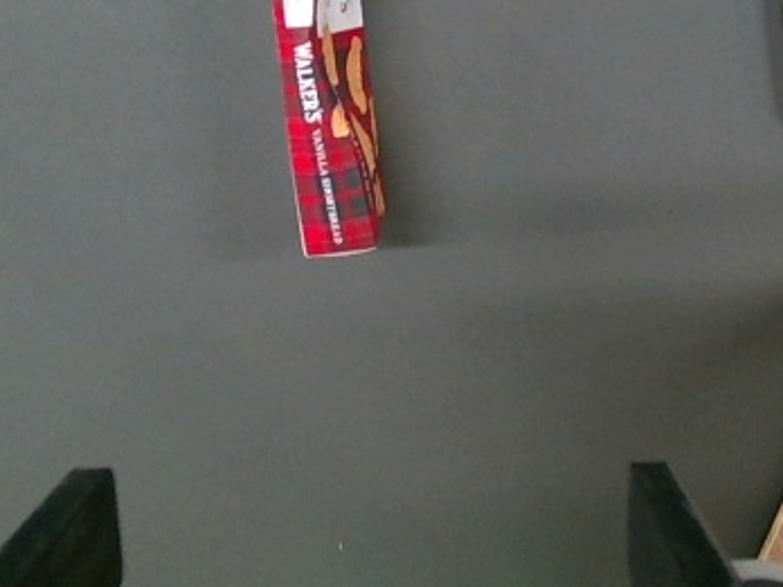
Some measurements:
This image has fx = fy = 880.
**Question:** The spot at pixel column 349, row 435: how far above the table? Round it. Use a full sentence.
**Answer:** Relative to the table, the height of the spot at pixel column 349, row 435 is 0 inches.

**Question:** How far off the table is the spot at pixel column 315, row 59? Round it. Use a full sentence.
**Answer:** Measured up from the table, the spot at pixel column 315, row 59 is at 5 inches.

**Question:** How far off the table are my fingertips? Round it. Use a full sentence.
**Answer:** The fingertips are 17 inches off the table.

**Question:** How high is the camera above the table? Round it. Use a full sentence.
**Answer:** The camera is 22 inches above the table.

